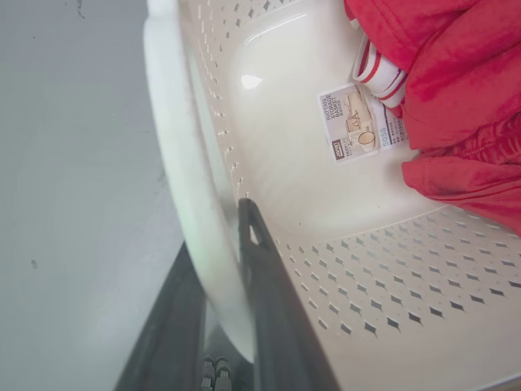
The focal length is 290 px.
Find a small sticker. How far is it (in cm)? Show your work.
Location: (366, 131)
Opposite edges: (350, 83), (372, 155)
Span in pixels = √((372 - 350)² + (155 - 83)²) = 75 px
Actual span ≈ 7.0 cm
Depth = focal length · actual span / span in pixels = 290 · 7.0 / 75 = 27.1 cm
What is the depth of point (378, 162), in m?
0.273
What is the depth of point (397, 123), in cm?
26.4
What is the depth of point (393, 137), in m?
0.267
